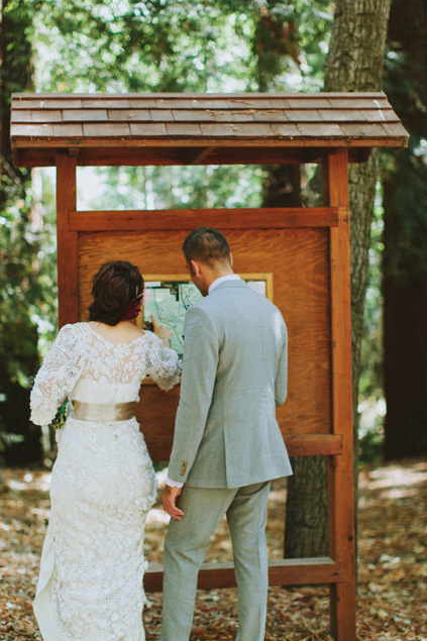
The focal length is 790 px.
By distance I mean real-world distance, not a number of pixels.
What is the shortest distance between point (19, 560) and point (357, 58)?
432 cm

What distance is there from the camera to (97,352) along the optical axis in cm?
353

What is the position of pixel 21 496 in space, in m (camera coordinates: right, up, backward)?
(-2.11, -1.93, -8.72)

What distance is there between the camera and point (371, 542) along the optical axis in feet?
24.2

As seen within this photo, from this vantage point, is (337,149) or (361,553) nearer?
(337,149)

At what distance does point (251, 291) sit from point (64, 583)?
1.56 metres

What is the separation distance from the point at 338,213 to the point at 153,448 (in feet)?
5.20

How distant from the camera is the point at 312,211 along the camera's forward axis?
4.24m

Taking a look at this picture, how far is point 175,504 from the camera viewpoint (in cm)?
361

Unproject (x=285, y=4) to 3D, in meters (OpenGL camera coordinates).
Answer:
(0.70, 3.10, -7.82)

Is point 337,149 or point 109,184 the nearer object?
point 337,149

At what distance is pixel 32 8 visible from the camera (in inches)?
276

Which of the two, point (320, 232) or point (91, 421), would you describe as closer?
point (91, 421)

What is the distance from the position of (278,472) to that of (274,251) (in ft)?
4.00

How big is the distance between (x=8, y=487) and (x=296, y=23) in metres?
5.98

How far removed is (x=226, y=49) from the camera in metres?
9.10

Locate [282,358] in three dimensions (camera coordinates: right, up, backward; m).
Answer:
(0.33, -0.18, -3.79)

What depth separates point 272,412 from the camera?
12.1 feet

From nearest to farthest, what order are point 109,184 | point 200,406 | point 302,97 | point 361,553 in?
point 200,406
point 302,97
point 361,553
point 109,184

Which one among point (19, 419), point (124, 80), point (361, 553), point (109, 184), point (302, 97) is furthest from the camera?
point (109, 184)

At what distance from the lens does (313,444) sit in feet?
13.8

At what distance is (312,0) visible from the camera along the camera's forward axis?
8138 millimetres

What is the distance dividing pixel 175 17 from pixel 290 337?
4323mm
